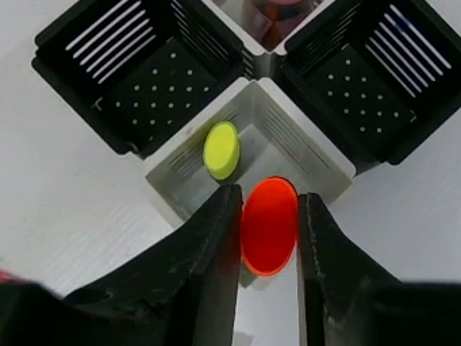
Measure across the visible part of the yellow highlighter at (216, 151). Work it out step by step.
Actual size: about 1.8 cm
Endpoints: (203, 151), (239, 151)
Apparent size = 239 - 203 = 36 px
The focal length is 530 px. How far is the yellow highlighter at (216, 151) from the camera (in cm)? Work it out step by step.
Depth = focal length * actual size / apparent size = 530 * 1.8 / 36 = 26.5 cm
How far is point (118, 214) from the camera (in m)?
0.359
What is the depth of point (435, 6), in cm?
40.4
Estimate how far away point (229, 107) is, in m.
0.279
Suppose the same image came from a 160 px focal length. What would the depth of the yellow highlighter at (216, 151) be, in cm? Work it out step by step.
Depth = focal length * actual size / apparent size = 160 * 1.8 / 36 = 8.0 cm
